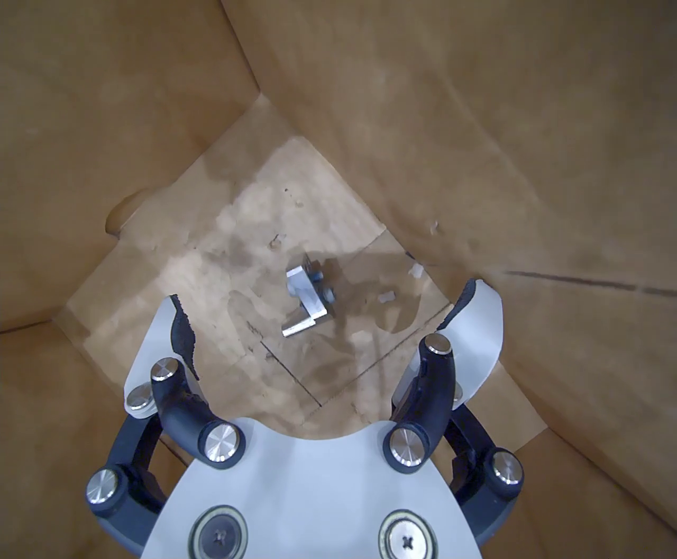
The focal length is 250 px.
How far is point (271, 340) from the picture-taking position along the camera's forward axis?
0.17 m

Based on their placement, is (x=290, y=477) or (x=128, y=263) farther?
(x=128, y=263)

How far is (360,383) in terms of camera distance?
174 millimetres

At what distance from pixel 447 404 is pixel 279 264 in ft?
0.42

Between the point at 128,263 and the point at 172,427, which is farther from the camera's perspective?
the point at 128,263

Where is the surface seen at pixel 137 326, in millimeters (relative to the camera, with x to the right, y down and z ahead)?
(-131, 38, 174)

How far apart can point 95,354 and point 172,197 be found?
5.00 inches

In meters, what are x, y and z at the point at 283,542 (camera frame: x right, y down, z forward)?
(-0.008, 0.052, 0.045)

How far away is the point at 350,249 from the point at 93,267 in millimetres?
175

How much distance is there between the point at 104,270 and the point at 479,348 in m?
0.22

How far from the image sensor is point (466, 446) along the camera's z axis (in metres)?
0.07

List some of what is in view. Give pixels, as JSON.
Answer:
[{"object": "brown cardboard box", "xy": [475, 133]}, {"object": "small silver metal bracket", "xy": [304, 297]}]

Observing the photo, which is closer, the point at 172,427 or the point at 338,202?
the point at 172,427

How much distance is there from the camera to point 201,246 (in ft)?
0.55

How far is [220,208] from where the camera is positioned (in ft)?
0.54

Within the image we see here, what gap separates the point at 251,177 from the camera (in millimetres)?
163

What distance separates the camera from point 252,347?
0.17m

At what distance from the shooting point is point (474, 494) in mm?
57
